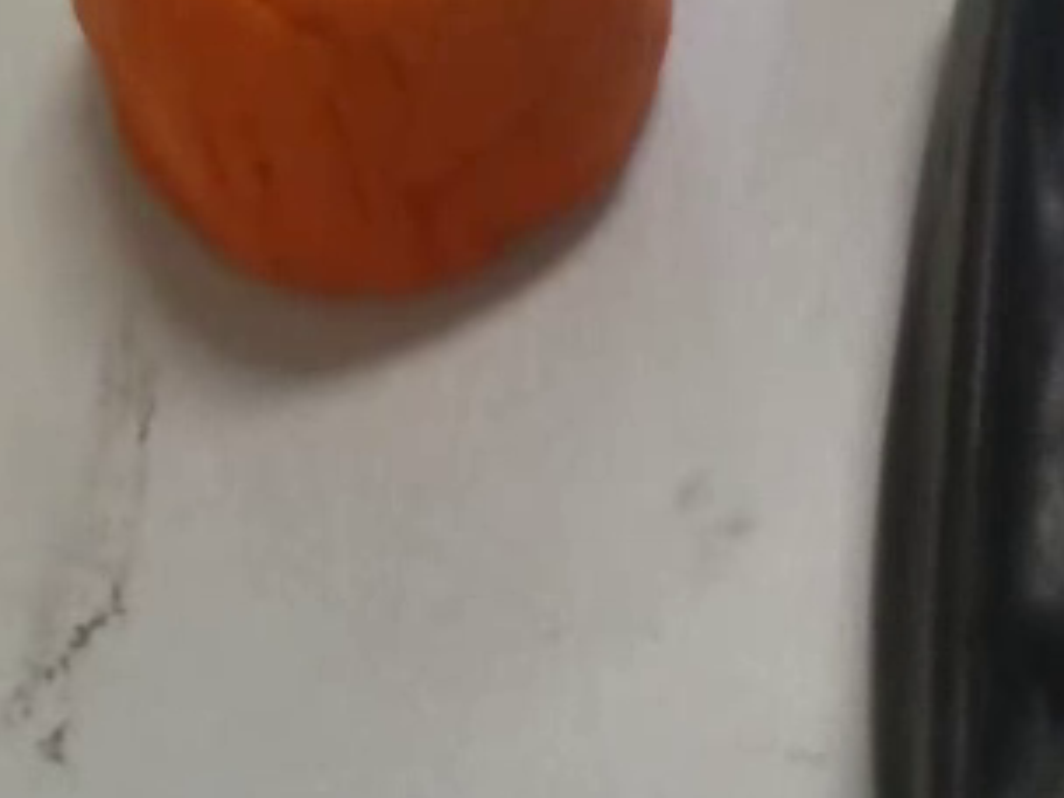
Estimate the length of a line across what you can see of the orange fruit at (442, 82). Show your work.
Actual span ≈ 5.9 cm
Opposite edges: (106, 82), (656, 82)
Apparent span = 656 − 106 = 550 px
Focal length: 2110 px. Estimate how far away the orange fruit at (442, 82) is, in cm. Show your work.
Distance = focal length × actual span / apparent span = 2110 × 5.9 / 550 = 22.6 cm
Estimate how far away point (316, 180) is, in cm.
22.0
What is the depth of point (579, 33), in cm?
21.9
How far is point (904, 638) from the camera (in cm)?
21.3
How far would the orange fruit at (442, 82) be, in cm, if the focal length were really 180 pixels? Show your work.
Distance = focal length × actual span / apparent span = 180 × 5.9 / 550 = 1.9 cm
